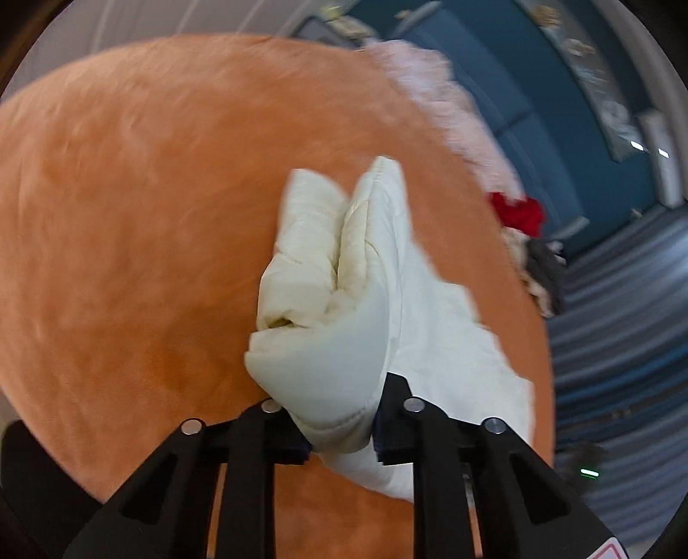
Q: Please report the distance between the lens and the spot at [155, 287].
A: Along the camera's viewing axis, the spot at [155, 287] is 0.150 meters out.
Q: I'm trying to tell which is farther from the camera, the orange bedspread seen at [129, 215] or the spot at [393, 452].
A: Of the orange bedspread seen at [129, 215] and the spot at [393, 452], the more remote from the camera is the orange bedspread seen at [129, 215].
Q: How far back from the lens is the spot at [213, 331]?
A: Measured from the camera, the spot at [213, 331] is 0.171 meters away.
Q: Estimate the camera's range to the spot at [233, 112].
A: The z-distance from the camera to the spot at [233, 112] is 0.254 meters.
Q: Is the spot at [387, 144] located more distant from the camera compared to the spot at [197, 93]?
A: yes
